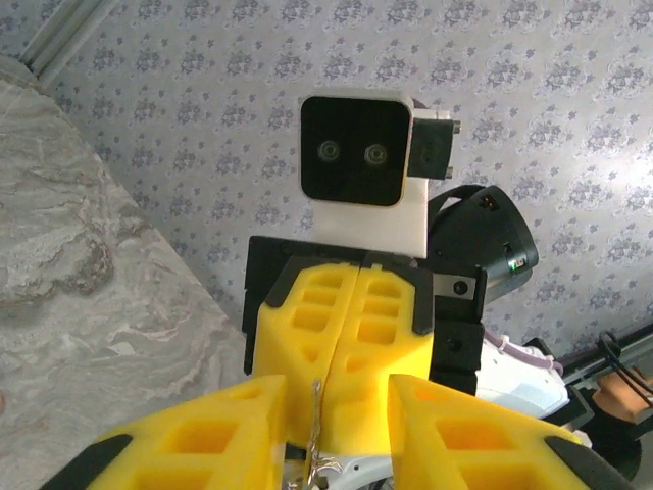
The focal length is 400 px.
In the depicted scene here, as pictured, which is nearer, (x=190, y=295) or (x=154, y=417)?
(x=154, y=417)

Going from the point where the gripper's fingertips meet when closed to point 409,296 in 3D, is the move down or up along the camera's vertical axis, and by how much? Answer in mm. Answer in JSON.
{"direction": "up", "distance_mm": 19}

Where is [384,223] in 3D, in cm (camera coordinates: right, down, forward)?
(2.2, -0.9, 16.7)

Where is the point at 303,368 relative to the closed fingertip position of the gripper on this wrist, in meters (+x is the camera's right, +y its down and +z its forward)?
(-0.008, -0.006, 0.002)

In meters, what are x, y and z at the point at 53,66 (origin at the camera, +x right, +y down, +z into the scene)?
(-0.518, -0.333, 0.738)

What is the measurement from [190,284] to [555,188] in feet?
2.10

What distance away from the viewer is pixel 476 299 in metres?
0.17

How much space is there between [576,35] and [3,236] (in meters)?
0.83

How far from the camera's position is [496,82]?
2.063 ft

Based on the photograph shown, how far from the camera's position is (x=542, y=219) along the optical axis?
664 mm

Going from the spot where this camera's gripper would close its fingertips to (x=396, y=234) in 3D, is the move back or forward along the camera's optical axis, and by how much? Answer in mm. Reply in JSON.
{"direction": "forward", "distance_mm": 74}

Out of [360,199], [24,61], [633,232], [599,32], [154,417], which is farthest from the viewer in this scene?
[24,61]

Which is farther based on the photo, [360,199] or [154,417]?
[360,199]

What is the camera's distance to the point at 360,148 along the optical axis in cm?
15.5

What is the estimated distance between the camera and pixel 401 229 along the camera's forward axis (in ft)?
0.55

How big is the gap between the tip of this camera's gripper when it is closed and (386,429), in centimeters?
1.7

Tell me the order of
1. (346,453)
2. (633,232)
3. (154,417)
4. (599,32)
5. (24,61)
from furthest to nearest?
1. (24,61)
2. (633,232)
3. (599,32)
4. (346,453)
5. (154,417)

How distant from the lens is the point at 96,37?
28.44 inches

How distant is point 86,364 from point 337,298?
0.46 m

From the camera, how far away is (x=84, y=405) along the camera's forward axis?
1.424ft

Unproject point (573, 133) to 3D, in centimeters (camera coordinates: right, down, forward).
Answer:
(38.3, -17.8, 62.6)

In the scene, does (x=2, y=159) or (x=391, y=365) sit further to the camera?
(x=2, y=159)

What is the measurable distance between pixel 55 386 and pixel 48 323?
7.6 cm

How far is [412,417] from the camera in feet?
0.23

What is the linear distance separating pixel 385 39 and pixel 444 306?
1.939 ft

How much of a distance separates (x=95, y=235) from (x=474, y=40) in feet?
2.14

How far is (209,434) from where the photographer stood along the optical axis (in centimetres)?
7.1
